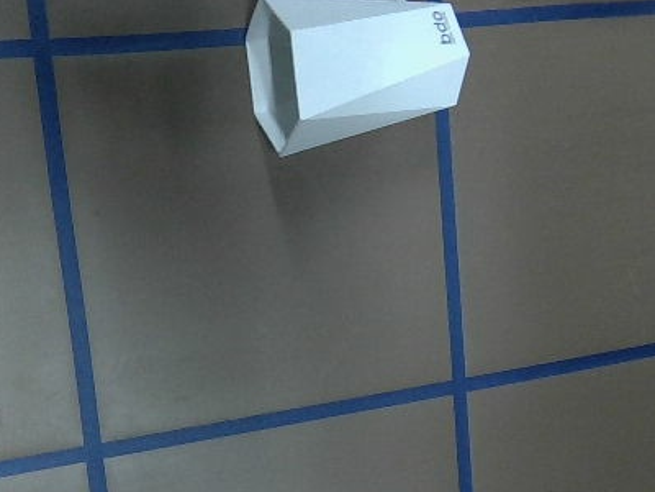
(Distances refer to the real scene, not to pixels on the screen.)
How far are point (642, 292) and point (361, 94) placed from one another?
284 millimetres

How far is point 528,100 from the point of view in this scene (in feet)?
1.674

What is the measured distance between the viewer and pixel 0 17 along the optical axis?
399 mm

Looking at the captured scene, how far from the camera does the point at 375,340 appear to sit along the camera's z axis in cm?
49.8

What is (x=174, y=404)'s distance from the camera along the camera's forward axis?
0.460m

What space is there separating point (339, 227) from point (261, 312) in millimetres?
73

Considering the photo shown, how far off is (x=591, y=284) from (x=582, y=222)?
0.045m

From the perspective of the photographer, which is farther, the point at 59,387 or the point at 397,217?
the point at 397,217

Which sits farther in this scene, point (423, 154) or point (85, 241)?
point (423, 154)

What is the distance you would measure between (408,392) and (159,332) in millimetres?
171

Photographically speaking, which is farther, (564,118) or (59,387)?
(564,118)

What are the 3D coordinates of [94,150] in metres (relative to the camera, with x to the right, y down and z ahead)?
(-0.134, -0.055, 0.425)

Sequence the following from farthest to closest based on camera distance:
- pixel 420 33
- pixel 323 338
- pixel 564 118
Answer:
1. pixel 564 118
2. pixel 323 338
3. pixel 420 33

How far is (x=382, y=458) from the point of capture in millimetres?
510

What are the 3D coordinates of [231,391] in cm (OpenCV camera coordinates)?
(-6.0, 9.0, 47.0)

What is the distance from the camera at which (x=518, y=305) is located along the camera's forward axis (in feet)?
1.733

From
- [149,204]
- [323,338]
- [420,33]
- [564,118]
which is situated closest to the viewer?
[420,33]

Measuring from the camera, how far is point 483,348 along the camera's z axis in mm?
524

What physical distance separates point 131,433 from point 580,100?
0.363 metres

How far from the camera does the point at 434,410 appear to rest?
1.701ft

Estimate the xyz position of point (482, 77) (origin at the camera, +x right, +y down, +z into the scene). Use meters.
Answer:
(0.099, -0.108, 0.498)

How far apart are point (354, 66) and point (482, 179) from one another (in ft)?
0.498

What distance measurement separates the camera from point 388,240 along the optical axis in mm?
491
